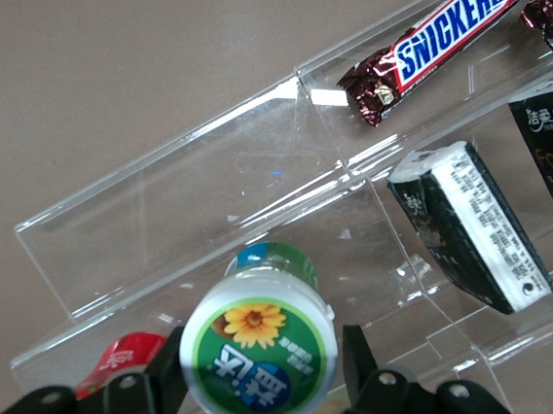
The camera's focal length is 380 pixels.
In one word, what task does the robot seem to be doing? Grasping
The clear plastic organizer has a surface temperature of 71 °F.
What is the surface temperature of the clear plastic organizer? 71 °F
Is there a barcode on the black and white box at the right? Yes, there is a barcode on its white side.
The point at (97, 93) is less than 40 cm from camera, true? Answer yes or no. yes
How far away from the viewer does the green gum at (259, 356) sit? The green gum at (259, 356) has a depth from the camera of 12.7 cm.
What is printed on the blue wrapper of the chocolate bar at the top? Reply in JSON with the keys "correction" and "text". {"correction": "The wrapper is mostly dark brown, not blue.", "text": "SNICKERS"}
How much distance lies between the point at (258, 183) and the green gum at (259, 356), point to point? The Euclidean distance from the point at (258, 183) to the green gum at (259, 356) measures 18.0 cm.
